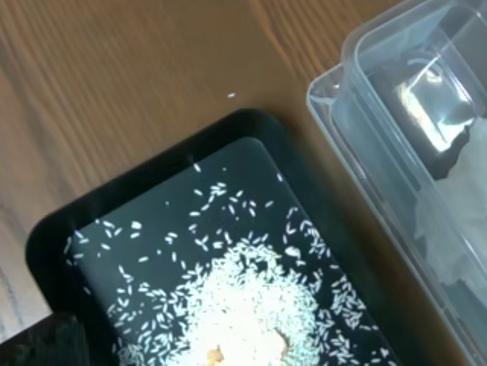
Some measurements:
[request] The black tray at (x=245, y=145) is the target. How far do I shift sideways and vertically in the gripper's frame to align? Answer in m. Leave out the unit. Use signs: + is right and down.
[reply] (-0.038, 0.088)
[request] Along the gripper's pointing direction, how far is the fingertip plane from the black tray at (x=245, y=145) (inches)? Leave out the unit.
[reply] 11.2
